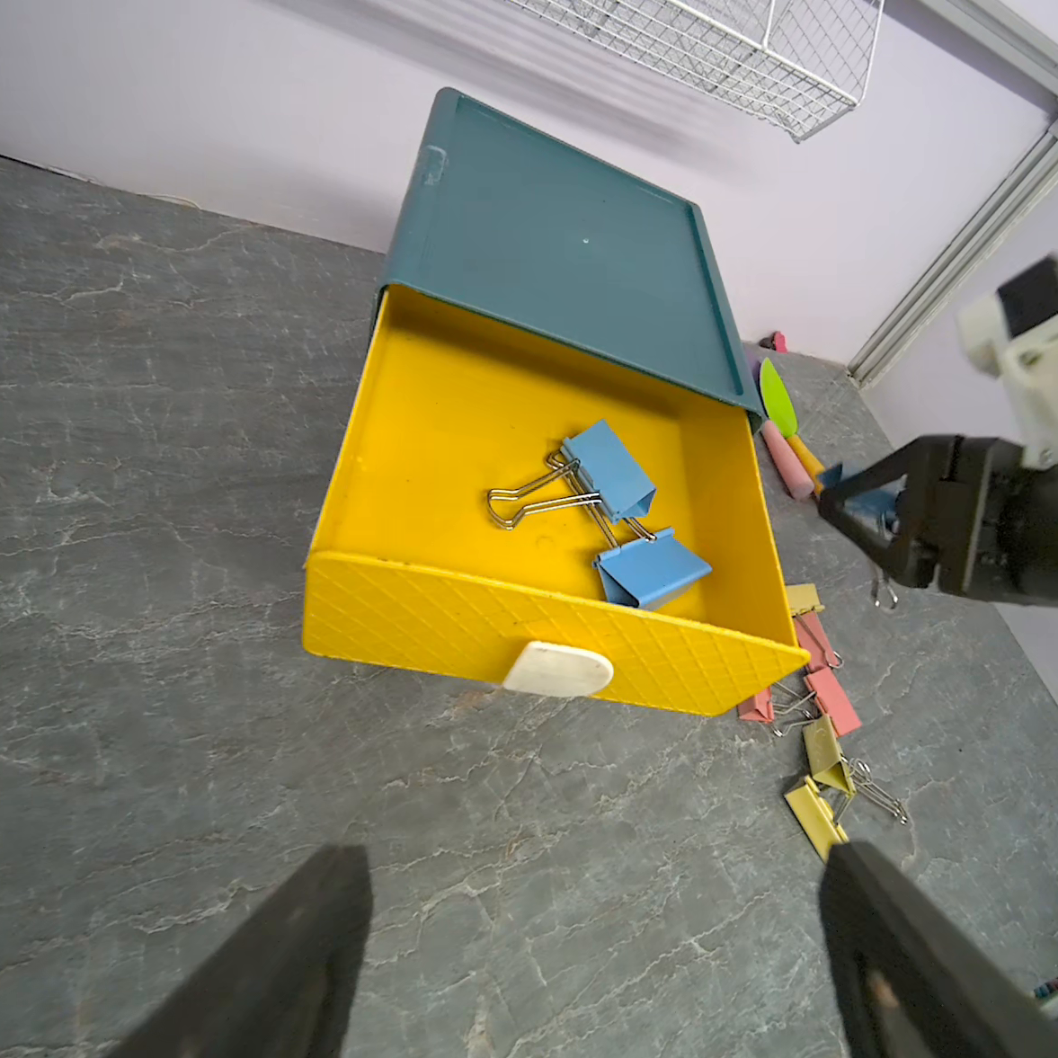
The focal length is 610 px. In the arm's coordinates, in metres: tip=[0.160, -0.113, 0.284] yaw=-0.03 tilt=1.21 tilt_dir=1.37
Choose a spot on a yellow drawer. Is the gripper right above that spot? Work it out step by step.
Yellow drawer: at (437, 590)
Where the gripper would land: (348, 1010)
Error right in the picture ~ -0.022 m (measured in the arm's xy plane; from this camera angle, the point appears right of the landing spot)
Error up in the picture ~ 0.086 m
Picture right, in the arm's axes = (cos(yaw), sin(yaw)) = (cos(-0.03), sin(-0.03)) = (1.000, -0.030)
Picture up, in the arm's axes = (-sin(yaw), cos(yaw)) = (0.030, 1.000)
Move = error right * picture right + error up * picture up = -0.022 * (1.000, -0.030) + 0.086 * (0.030, 1.000) = (-0.019, 0.087) m
Target = tip + move = (0.160, -0.113) + (-0.019, 0.087) = (0.141, -0.026) m
Distance to move = sqrt((-0.019)**2 + 0.087**2) = 0.089 m
Lined up (within 0.02 m)? 0.089 >= 0.02, so no
